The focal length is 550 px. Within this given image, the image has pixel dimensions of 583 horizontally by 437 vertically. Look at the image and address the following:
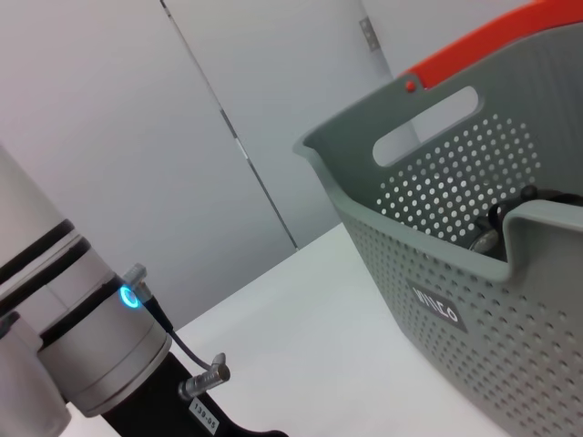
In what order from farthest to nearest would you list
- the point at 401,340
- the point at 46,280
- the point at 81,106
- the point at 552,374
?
the point at 81,106
the point at 401,340
the point at 46,280
the point at 552,374

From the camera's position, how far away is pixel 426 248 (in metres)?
0.264

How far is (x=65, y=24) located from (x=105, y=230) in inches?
10.45

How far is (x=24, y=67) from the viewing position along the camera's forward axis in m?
0.680

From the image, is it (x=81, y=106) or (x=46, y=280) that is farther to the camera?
(x=81, y=106)

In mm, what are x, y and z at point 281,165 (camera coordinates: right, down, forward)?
(-23, -81, 791)

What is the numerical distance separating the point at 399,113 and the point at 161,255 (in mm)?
439

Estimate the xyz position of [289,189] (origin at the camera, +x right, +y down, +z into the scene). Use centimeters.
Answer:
(-1.1, -4.7, 80.3)

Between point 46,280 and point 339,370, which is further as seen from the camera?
point 339,370

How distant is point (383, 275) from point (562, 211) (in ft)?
0.771

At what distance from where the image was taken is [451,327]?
1.029 ft

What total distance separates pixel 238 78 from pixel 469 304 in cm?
55.2

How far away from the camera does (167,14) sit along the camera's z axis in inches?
27.70

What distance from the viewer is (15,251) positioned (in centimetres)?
27.7

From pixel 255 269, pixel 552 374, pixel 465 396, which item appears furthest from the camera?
pixel 255 269

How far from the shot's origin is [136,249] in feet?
2.532

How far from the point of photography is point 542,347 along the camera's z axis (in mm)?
236

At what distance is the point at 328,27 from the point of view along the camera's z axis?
75.5 cm

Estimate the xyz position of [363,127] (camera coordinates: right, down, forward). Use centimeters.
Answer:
(5.6, -7.9, 46.1)

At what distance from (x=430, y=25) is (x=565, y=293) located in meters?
0.511

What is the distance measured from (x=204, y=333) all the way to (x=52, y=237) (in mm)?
384

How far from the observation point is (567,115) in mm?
493

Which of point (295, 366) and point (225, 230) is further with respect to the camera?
point (225, 230)
